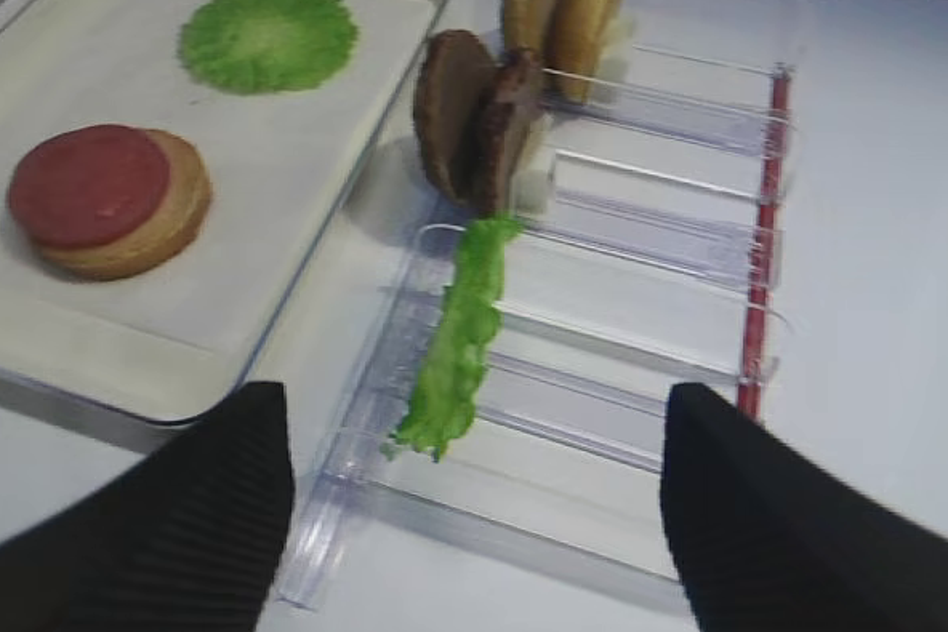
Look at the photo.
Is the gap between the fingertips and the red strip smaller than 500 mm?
yes

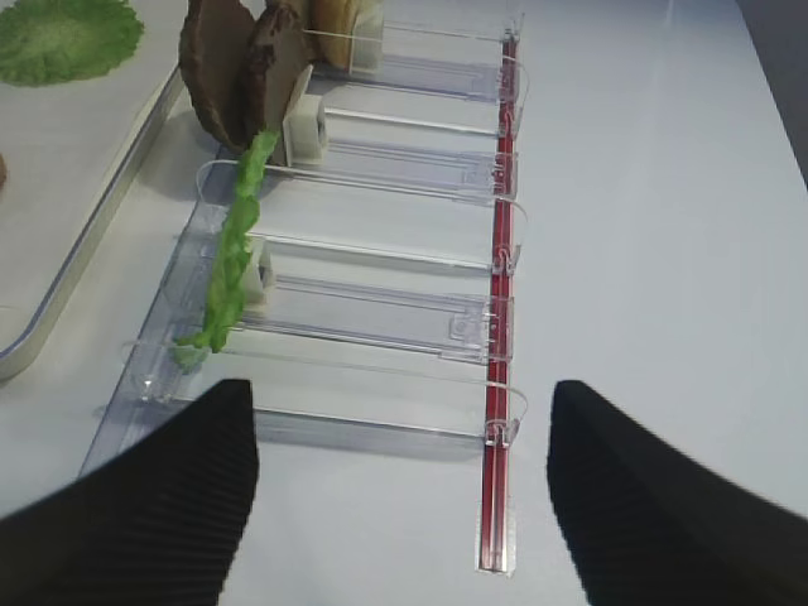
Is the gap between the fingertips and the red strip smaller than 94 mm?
no

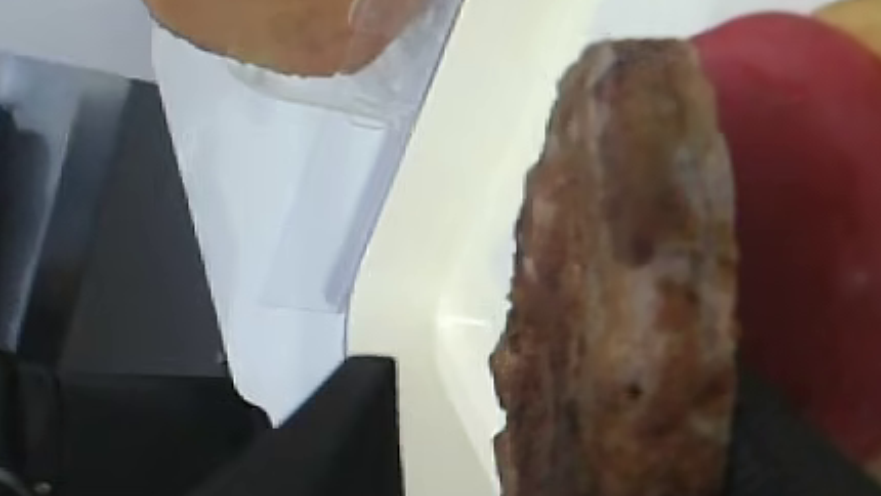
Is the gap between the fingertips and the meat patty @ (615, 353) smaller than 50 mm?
yes

